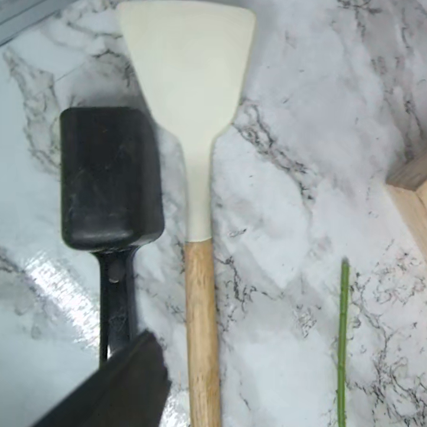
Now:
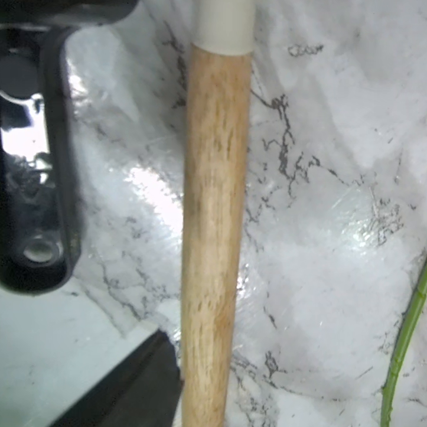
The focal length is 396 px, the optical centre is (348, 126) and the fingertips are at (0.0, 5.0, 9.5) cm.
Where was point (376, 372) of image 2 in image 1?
out of view
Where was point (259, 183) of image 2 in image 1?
[225, 306]
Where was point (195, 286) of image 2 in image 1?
[194, 366]
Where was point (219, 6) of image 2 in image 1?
[194, 222]
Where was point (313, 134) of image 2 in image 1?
[250, 273]
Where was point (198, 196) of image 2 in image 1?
[192, 311]
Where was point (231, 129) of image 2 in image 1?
[204, 273]
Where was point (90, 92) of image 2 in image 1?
[144, 273]
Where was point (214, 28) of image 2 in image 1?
[193, 231]
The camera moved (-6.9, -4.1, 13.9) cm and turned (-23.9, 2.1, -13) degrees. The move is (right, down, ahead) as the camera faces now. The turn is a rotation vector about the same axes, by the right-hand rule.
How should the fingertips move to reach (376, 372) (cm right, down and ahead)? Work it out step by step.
Same point in image 1: out of view, so can't triangulate
Estimated depth ≈ 19.8 cm
Right of the camera ≈ 1.4 cm
Down from the camera ≈ 11.5 cm
From the fingertips = (right, down, depth) − fingertips = (1.4, 11.5, 19.8) − (0.0, 5.0, 9.5) = (1.4, 6.5, 10.3) cm
Between the fingers? no
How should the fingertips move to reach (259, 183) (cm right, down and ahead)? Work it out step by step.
Same point in image 1: (225, 306)
Lens distortion: small, but non-square pixels can throw off triangulation
Estimated depth ≈ 13.1 cm
Right of the camera = (x − centre x) × depth / focal length = (259 − 348) × 13.1 / 396 = -2.9 cm
Down from the camera = (y − centre y) × depth / focal length = (183 − 126) × 13.1 / 396 = 1.9 cm
From the fingertips = (right, down, depth) − fingertips = (-2.9, 1.9, 13.1) − (0.0, 5.0, 9.5) = (-2.9, -3.1, 3.6) cm
Between the fingers? no
